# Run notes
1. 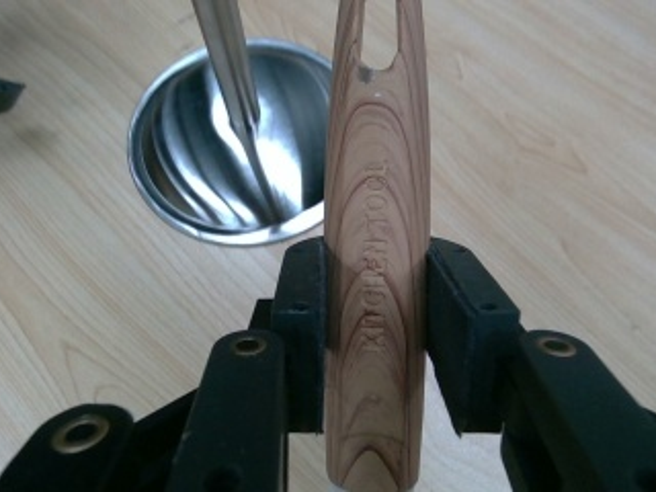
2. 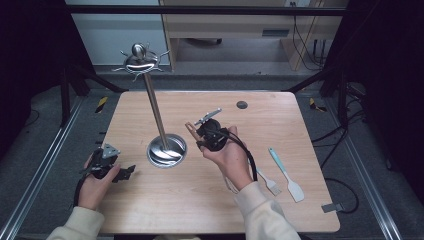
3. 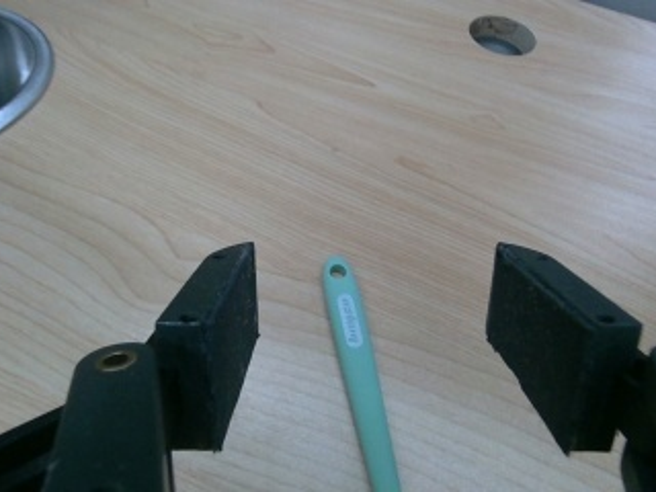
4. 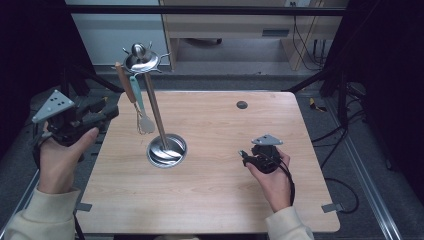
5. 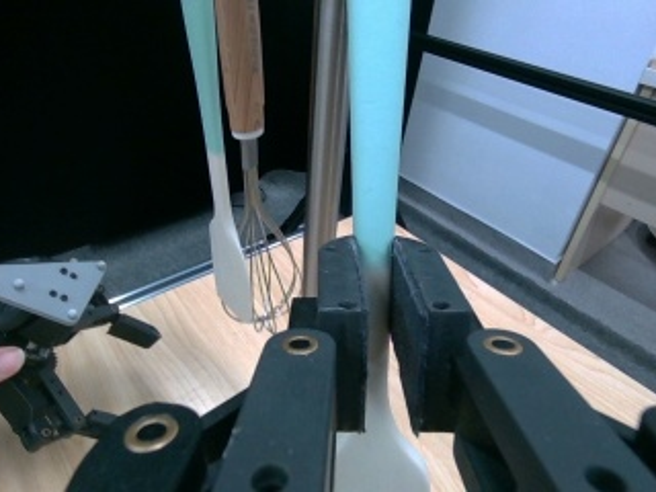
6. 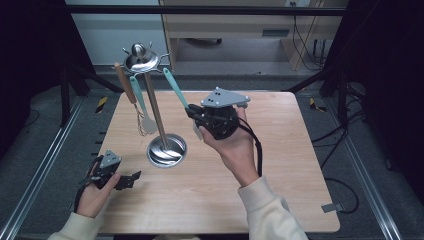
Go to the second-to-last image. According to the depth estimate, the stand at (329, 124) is 20.9 centimeters from the camera.
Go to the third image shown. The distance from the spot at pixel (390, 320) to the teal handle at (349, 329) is 2.2 centimeters.
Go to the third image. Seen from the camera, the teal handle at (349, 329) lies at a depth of 18.5 centimeters.
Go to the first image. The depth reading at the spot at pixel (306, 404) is 7.7 centimeters.
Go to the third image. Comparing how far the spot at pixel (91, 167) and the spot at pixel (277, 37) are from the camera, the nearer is the spot at pixel (91, 167).
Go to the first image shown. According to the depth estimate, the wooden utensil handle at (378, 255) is 9.1 centimeters from the camera.
